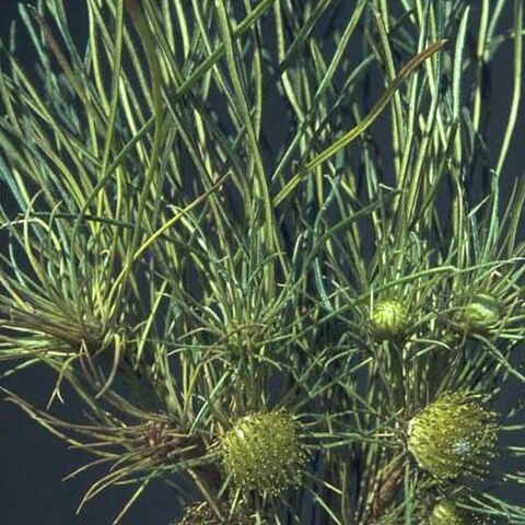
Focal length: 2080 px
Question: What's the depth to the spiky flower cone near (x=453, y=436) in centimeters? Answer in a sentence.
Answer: The depth is 69.9 cm.

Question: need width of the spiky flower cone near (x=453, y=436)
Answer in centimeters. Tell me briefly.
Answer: Something like 3.0 cm.

